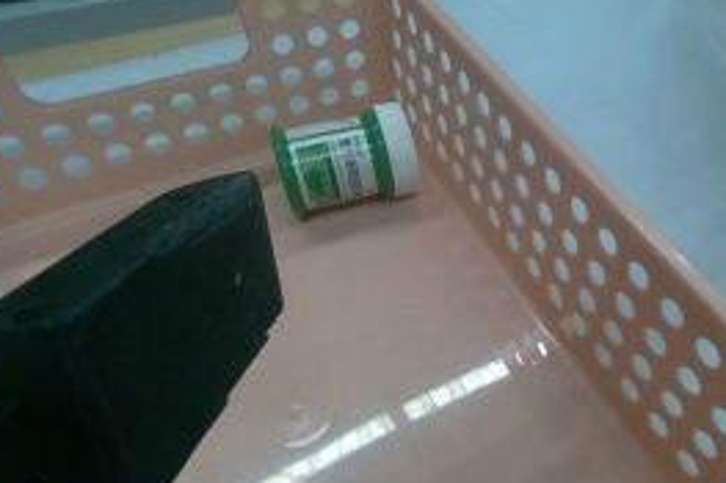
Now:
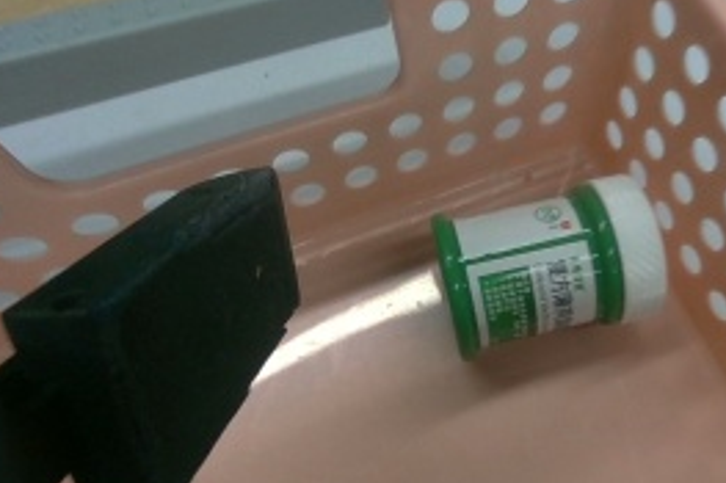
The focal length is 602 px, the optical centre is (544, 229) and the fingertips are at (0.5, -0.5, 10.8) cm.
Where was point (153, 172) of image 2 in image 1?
[93, 101]
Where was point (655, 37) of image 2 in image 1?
[409, 33]
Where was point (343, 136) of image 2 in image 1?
[215, 87]
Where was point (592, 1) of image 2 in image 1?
[361, 7]
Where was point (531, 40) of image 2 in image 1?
[328, 29]
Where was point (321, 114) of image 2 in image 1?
[199, 72]
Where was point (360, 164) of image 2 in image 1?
[229, 110]
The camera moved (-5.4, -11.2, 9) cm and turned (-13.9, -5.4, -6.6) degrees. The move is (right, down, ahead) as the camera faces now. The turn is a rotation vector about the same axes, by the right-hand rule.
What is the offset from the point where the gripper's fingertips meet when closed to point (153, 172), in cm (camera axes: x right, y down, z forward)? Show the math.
Match in image 1: (93, 101)
Lens distortion: small
Without the rotation = (93, 101) rotated by (13.9, 5.4, 6.6) degrees = (165, -100)
Disparity in y = -100 - 172 = -272 px
Pixels from centre = -100 - 229 = -329 px
Depth = (focal length * move down - pixels from centre * move ahead) / disparity = (602 * (-11.2) - (-329) * 9) / (-272) = (-6742.4 - (-2961)) / (-272) = -3781.4 / (-272) = 13.9 cm
Right of the camera = (x - centre x) * depth / focal length = (153 - 544) * 13.9 / 602 = -9.0 cm
Down from the camera = (y - centre y) * depth / focal length = (172 - 229) * 13.9 / 602 = -1.3 cm
Offset = (right, down, depth) - fingertips = (-9.0, -1.3, 13.9) - (0.5, -0.5, 10.8) = (-9.5, -0.8, 3.1) cm
Would closing now pinch that exact spot? no
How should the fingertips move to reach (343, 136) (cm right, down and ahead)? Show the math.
Match in image 1: (215, 87)
Lens distortion: small
Without the rotation = (215, 87) rotated by (13.9, 5.4, 6.6) degrees = (285, -106)
Disparity in y = -106 - 136 = -242 px
Pixels from centre = -106 - 229 = -335 px
Depth = (focal length * move down - pixels from centre * move ahead) / disparity = (602 * (-11.2) - (-335) * 9) / (-242) = (-6742.4 - (-3015)) / (-242) = -3727.4 / (-242) = 15.4 cm
Right of the camera = (x - centre x) * depth / focal length = (343 - 544) * 15.4 / 602 = -5.1 cm
Down from the camera = (y - centre y) * depth / focal length = (136 - 229) * 15.4 / 602 = -2.4 cm
Offset = (right, down, depth) - fingertips = (-5.1, -2.4, 15.4) - (0.5, -0.5, 10.8) = (-5.6, -1.9, 4.6) cm
Would closing now pinch that exact spot? no
